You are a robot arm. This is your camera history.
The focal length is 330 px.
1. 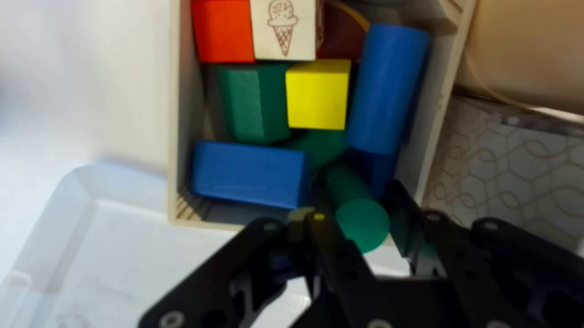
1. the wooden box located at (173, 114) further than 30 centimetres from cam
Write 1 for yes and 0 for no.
0
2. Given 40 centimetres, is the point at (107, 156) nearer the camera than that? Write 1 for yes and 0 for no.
1
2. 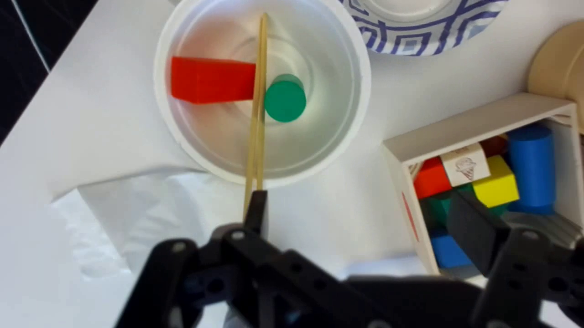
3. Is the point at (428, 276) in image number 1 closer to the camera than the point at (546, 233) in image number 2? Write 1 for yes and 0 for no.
1
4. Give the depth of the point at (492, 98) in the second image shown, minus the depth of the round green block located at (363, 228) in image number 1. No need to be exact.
15 centimetres
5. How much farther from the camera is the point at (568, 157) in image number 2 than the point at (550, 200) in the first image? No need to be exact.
15 centimetres
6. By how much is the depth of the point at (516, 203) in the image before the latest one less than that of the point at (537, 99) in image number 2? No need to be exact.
14 centimetres
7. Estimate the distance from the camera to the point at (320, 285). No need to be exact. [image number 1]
10 centimetres
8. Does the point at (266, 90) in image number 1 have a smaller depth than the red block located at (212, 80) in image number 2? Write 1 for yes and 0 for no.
1
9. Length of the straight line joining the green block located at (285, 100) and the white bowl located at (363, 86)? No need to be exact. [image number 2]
6 centimetres
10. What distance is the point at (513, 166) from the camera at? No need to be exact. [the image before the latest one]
13 centimetres
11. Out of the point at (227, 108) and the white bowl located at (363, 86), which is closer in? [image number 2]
the white bowl located at (363, 86)
